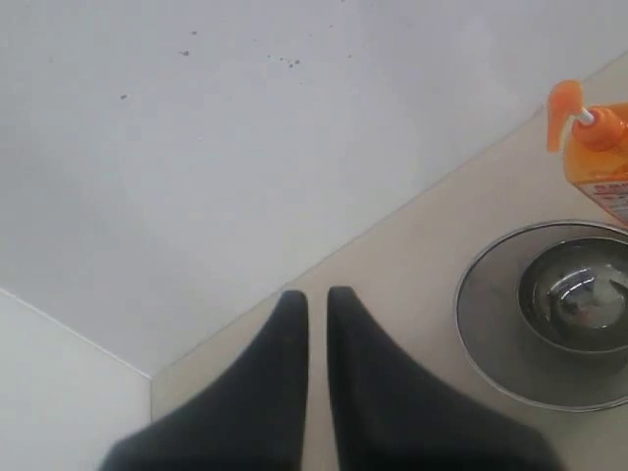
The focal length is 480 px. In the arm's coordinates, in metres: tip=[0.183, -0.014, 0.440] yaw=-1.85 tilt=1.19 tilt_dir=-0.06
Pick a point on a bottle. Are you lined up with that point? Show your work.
Bottle: at (604, 156)
Where the gripper would land if lowered vertically: below the picture
Gap right in the picture: about 0.145 m
Gap up in the picture: about 0.274 m
Picture right, in the arm's axes = (cos(yaw), sin(yaw)) = (cos(-1.85), sin(-1.85)) = (-0.276, -0.961)
Picture up, in the arm's axes = (-sin(yaw), cos(yaw)) = (0.961, -0.276)
Move = gap right * picture right + gap up * picture up = 0.145 * (-0.276, -0.961) + 0.274 * (0.961, -0.276) = (0.223, -0.215) m
Goal = tip + move = (0.183, -0.014) + (0.223, -0.215) = (0.406, -0.229) m
Length of the move = sqrt(0.223^2 + (-0.215)^2) = 0.310 m
Lined up (within 0.02 m)? 0.310 >= 0.02, so no
